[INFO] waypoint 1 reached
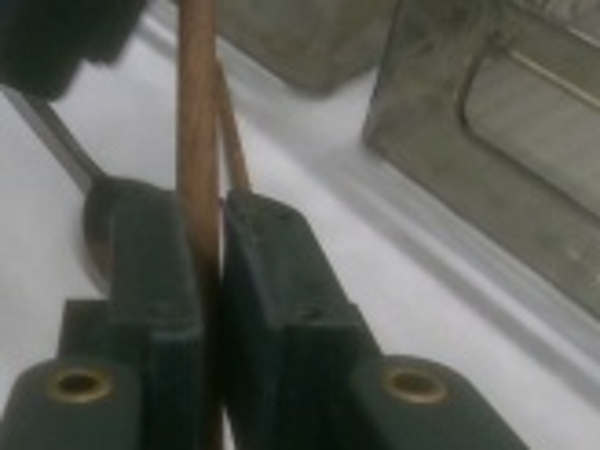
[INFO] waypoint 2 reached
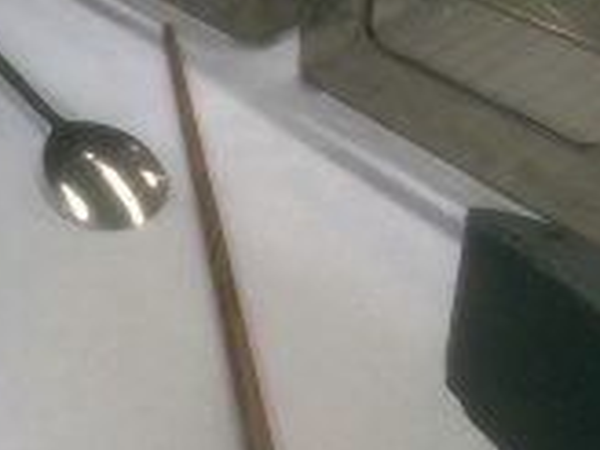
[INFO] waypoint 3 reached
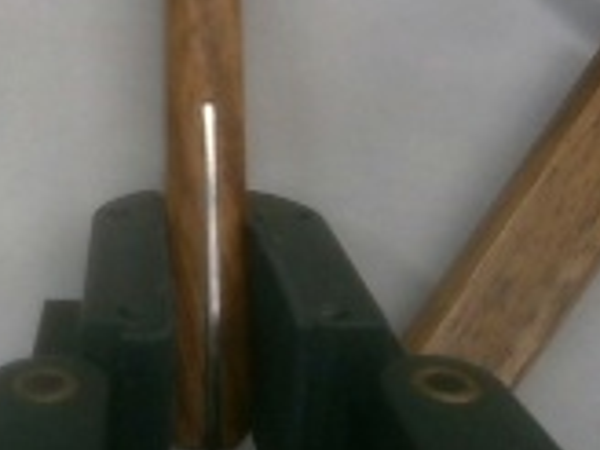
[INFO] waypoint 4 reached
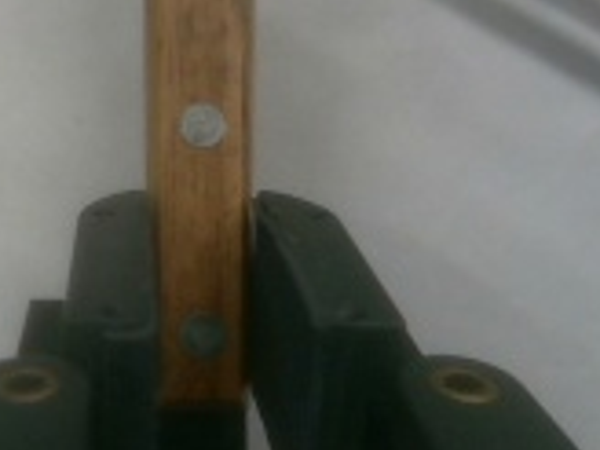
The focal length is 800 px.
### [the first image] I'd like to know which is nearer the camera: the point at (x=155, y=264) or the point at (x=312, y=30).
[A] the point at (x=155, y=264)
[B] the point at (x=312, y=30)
A

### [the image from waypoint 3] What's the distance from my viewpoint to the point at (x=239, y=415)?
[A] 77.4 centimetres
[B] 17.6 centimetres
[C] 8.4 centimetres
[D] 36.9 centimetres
C

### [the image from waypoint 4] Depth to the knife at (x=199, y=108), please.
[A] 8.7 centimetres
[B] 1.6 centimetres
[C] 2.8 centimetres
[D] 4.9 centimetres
A

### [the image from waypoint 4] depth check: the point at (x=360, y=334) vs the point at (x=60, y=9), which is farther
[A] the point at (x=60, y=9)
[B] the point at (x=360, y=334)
A

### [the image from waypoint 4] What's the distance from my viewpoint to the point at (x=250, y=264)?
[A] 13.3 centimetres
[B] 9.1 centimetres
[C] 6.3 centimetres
B

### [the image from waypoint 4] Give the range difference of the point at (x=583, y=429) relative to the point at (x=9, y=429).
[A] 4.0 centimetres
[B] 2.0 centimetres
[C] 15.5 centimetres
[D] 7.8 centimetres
D

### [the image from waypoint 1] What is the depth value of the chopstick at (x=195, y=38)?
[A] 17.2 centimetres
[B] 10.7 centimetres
B

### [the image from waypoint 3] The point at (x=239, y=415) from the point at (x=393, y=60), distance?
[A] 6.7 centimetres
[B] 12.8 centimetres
A

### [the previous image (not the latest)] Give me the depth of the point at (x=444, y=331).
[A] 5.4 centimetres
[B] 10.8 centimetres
B

